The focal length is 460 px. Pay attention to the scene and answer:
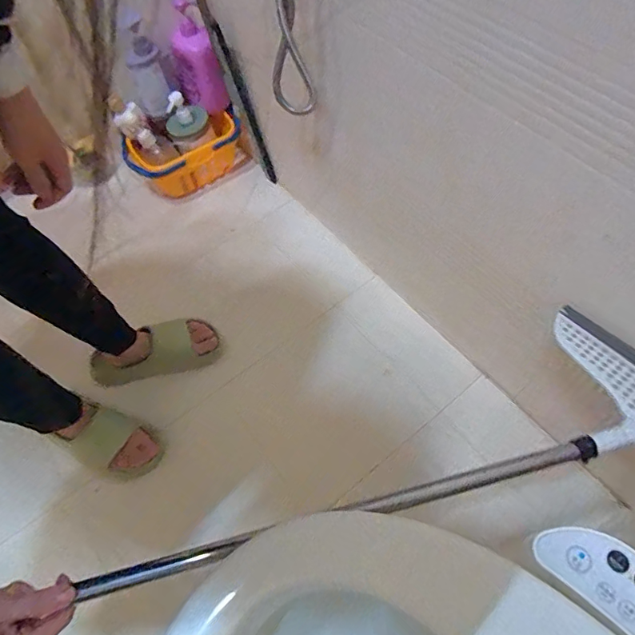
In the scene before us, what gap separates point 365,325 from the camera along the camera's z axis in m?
0.953

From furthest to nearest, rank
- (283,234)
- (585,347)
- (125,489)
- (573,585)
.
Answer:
(283,234), (125,489), (585,347), (573,585)

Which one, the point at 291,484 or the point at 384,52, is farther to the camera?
the point at 291,484

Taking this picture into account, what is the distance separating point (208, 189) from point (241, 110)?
0.208 metres

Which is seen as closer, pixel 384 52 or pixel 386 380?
pixel 384 52

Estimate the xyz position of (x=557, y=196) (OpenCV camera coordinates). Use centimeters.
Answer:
(28.2, -14.2, 53.7)

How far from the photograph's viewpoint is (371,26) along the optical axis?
2.039 ft

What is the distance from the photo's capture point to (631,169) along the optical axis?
44.4 cm

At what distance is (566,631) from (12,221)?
0.788 m

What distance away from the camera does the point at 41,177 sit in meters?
0.496

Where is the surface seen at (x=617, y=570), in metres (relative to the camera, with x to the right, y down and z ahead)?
(0.227, 0.191, 0.345)

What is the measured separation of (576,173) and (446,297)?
14.56 inches

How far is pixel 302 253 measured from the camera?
105.3 cm

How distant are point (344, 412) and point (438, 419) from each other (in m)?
0.181

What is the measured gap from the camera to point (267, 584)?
379mm

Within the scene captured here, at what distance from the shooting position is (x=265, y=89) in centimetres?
92.8

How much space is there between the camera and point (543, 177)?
53.6 centimetres

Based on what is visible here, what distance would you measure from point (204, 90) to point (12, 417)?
2.601ft

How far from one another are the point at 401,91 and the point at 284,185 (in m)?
0.534

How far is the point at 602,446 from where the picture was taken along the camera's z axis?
0.480 metres

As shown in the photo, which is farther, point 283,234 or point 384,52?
point 283,234

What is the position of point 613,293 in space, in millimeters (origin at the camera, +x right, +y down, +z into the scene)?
(358, -29, 553)

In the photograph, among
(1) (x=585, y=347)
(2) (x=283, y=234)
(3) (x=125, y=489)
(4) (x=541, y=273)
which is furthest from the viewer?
(2) (x=283, y=234)
